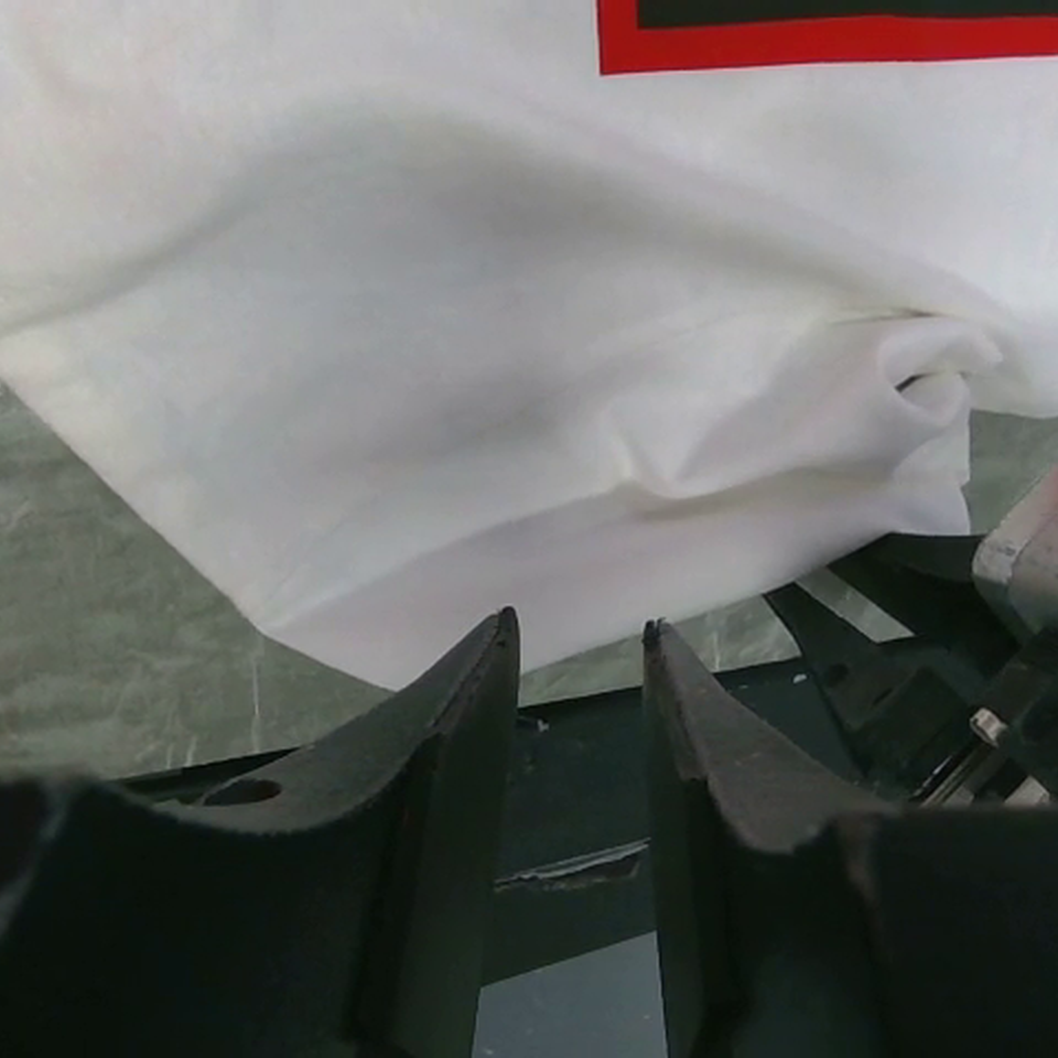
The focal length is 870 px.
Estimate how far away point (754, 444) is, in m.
0.259
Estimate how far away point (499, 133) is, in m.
0.199
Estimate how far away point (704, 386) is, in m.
0.254
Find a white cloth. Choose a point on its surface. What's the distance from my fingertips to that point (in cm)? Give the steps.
Where the fingertips would meet: at (579, 637), depth ≈ 14.9 cm
White cloth: at (444, 325), depth ≈ 21.4 cm
Forward = object depth - fingertip depth = 21.4 - 14.9 = 6.5 cm
Right of the fingertips ≈ -3.6 cm
Down from the fingertips ≈ -7.0 cm
Straight-line distance = √(forward² + right² + down²) = √(6.5² + (-3.6)² + (-7.0)²) = 10.2 cm
